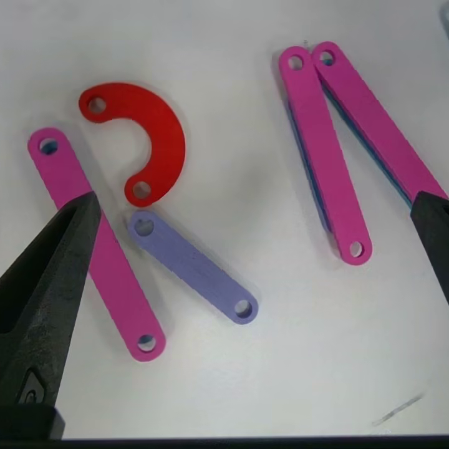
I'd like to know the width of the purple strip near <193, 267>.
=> 1.8 cm
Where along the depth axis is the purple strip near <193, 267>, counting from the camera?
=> 22.0 cm
